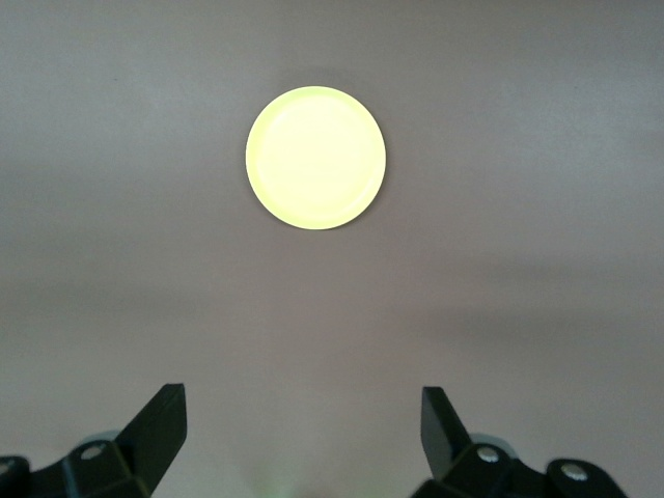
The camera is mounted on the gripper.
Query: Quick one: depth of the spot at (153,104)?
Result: About 0.541 meters from the camera.
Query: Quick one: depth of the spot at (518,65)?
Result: About 0.509 meters from the camera.
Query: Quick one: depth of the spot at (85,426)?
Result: About 0.646 meters from the camera.
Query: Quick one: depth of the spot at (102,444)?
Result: About 0.111 meters from the camera.
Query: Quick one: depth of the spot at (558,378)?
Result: About 0.591 meters from the camera.
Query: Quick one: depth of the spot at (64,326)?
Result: About 0.612 meters from the camera.
